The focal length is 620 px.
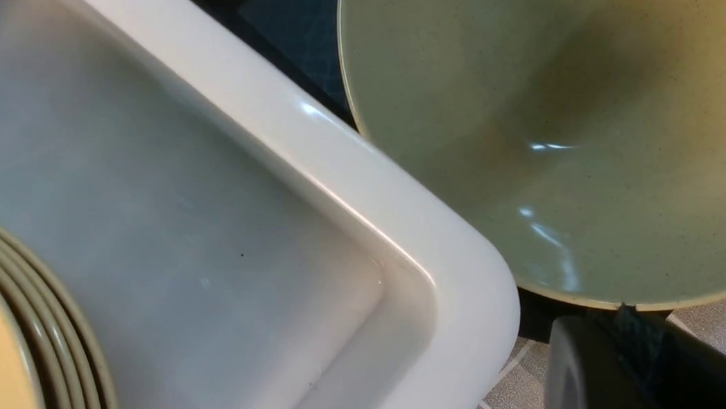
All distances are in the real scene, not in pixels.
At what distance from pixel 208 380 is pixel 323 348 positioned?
0.063 metres

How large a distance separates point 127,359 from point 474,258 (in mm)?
225

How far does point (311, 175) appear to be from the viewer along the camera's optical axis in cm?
18.3

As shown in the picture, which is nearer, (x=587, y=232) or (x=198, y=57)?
(x=198, y=57)

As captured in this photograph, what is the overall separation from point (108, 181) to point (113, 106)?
40 mm

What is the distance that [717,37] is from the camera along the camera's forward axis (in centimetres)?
28.8

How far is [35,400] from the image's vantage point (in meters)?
0.202

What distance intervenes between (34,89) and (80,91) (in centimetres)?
2.6

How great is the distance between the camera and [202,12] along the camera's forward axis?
0.624ft

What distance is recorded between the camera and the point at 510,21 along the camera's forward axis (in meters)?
0.310

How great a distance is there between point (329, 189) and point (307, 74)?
0.529 feet

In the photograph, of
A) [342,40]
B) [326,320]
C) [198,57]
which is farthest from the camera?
[326,320]

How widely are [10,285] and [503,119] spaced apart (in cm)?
22.4

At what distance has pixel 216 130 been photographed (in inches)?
13.04

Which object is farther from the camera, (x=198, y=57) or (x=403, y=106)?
(x=403, y=106)

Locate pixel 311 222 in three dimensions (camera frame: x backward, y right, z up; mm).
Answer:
(-324, -27, -9)

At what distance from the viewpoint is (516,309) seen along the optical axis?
178mm

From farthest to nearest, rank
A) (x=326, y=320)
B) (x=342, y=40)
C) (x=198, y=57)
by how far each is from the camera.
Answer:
(x=326, y=320) → (x=342, y=40) → (x=198, y=57)

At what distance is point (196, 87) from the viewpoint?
18.8cm

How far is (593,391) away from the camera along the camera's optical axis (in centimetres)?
9.2

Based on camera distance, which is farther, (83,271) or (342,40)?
(83,271)

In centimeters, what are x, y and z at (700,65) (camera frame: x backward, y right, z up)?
(-29.1, 15.7, 6.4)

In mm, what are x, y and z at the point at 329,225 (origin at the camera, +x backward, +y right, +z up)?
(-323, -17, -11)
